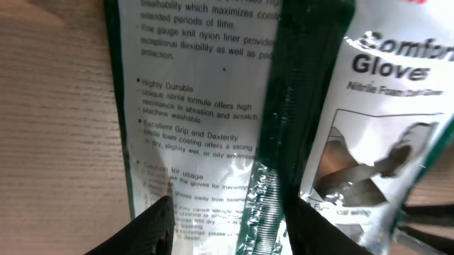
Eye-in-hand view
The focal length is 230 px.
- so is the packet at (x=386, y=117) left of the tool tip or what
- no
